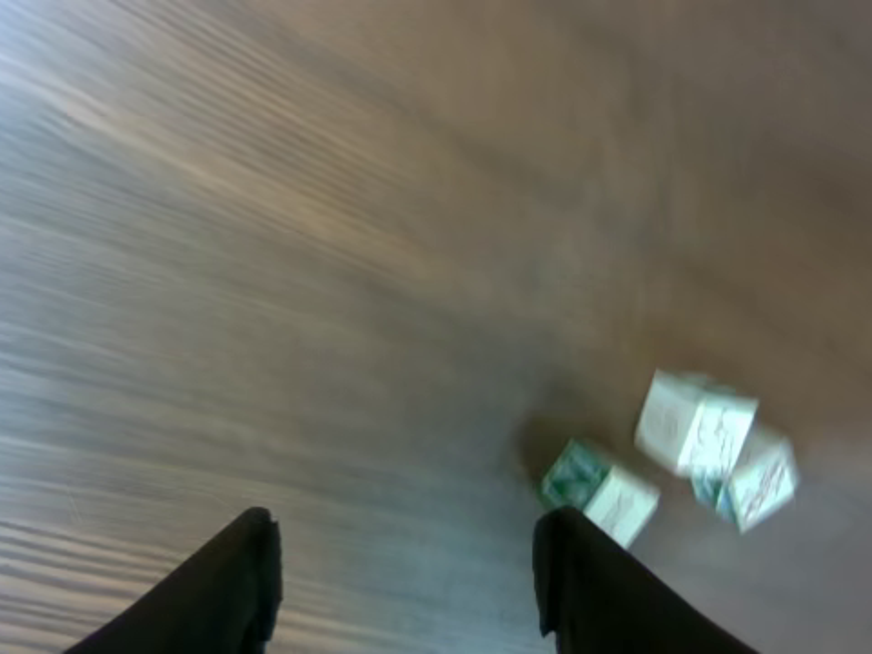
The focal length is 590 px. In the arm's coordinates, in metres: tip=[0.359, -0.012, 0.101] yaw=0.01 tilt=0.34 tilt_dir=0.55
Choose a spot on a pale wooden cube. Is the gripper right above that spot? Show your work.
Pale wooden cube: pixel (696, 418)
Where the gripper would land: (316, 336)
Offset right in the picture ≈ 0.143 m
Offset up in the picture ≈ -0.037 m
Picture right, in the arm's axes = (cos(yaw), sin(yaw)) = (cos(0.01), sin(0.01)) = (1.000, 0.010)
Picture up, in the arm's axes = (-sin(yaw), cos(yaw)) = (-0.010, 1.000)
Move = offset right × picture right + offset up × picture up = 0.143 × (1.000, 0.010) + (-0.037) × (-0.010, 1.000) = (0.143, -0.036) m
Target = tip + move = (0.359, -0.012) + (0.143, -0.036) = (0.502, -0.048) m
Distance to move = √(0.143² + (-0.036)²) = 0.147 m
Lined up (within 0.02 m)? 0.147 ≥ 0.02, so no
